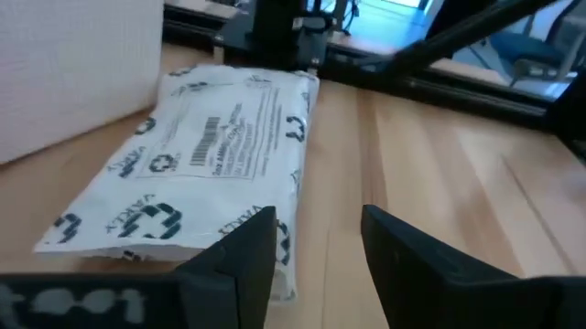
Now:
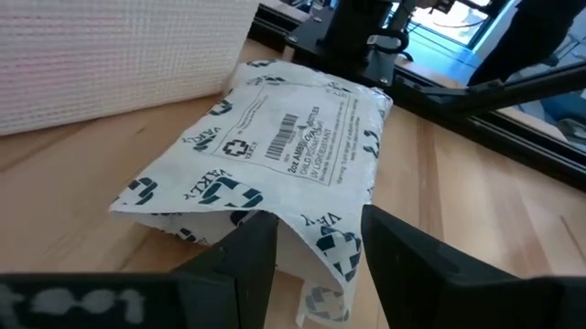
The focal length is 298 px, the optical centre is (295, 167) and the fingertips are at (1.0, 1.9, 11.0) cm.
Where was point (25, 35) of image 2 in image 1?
out of view
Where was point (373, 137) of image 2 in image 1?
[295, 122]
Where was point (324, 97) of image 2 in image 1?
[246, 92]
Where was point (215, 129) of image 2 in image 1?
[140, 148]
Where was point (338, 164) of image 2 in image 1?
[260, 156]
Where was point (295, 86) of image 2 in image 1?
[217, 87]
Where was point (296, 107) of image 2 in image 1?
[218, 108]
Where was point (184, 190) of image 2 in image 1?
[106, 222]
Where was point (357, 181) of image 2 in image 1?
[280, 168]
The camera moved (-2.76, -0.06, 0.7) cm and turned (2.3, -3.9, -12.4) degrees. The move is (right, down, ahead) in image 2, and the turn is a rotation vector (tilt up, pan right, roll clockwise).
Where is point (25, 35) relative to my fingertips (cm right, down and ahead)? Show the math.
Same point in image 1: out of view, so can't triangulate
Depth ≈ 12.6 cm
Right of the camera ≈ -11.6 cm
Down from the camera ≈ -5.7 cm
Offset = (right, down, depth) - fingertips = (-11.6, -5.7, 12.6) - (1.0, 1.9, 11.0) = (-12.6, -7.6, 1.6) cm
Between the fingers? no
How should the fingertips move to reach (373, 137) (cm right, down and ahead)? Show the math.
Same point in image 1: (295, 122)
Lens distortion: small
Without the rotation = (295, 122) rotated by (-2.3, 3.9, 12.4) degrees = (323, 137)
Disparity in x = 323 - 373 = -50 px
Pixels from centre = 323 - 295 = 28 px
Depth = (focal length · move right - pixels from centre · move ahead) / disparity = (298 · (-2.76) - 28 · 0.7) / (-50) = (-822.48 - 19.6) / (-50) = -842.08 / (-50) = 16.8 cm
Right of the camera = (x - centre x) · depth / focal length = (373 - 295) · 16.8 / 298 = 4.4 cm
Down from the camera = (y - centre y) · depth / focal length = (137 - 167) · 16.8 / 298 = -1.7 cm
Offset = (right, down, depth) - fingertips = (4.4, -1.7, 16.8) - (1.0, 1.9, 11.0) = (3.4, -3.6, 5.8) cm
Between the fingers? no
